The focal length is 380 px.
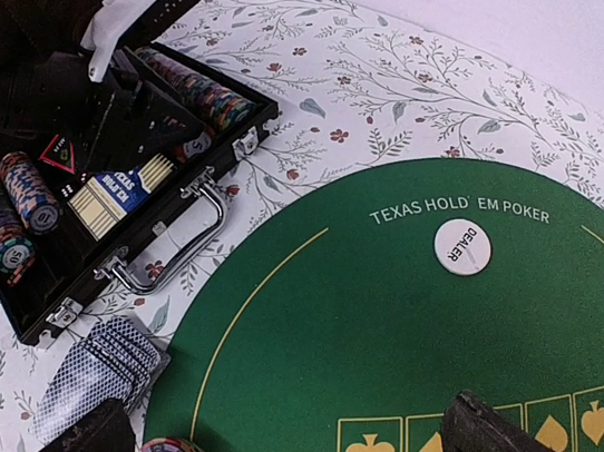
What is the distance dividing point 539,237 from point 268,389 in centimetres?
24.9

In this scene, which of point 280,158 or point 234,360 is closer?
point 234,360

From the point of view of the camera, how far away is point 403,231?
0.29 metres

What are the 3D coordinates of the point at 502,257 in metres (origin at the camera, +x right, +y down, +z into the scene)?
(0.159, 0.025, 0.274)

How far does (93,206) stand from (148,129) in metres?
0.10

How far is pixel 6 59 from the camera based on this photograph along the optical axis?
0.14m

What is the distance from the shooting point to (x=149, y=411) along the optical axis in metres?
0.23

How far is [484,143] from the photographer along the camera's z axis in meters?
0.33

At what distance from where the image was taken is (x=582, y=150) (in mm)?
326

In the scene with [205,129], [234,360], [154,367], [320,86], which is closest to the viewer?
[154,367]

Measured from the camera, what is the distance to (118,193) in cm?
29.3

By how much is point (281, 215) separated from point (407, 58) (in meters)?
0.25

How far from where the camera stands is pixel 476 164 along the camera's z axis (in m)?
0.32

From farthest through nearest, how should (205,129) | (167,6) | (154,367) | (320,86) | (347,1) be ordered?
(347,1) → (320,86) → (205,129) → (154,367) → (167,6)

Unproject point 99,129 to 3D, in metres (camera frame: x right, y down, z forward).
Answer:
(-0.126, -0.061, 0.208)

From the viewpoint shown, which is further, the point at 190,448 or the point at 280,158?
the point at 280,158

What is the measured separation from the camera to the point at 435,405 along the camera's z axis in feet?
0.74

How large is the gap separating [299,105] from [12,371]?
1.213 ft

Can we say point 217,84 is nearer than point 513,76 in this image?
Yes

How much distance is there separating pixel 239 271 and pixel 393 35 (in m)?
0.34

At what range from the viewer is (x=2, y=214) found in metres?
0.28

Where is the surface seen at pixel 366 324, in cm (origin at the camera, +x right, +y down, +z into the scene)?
(4.5, 6.9, 25.7)
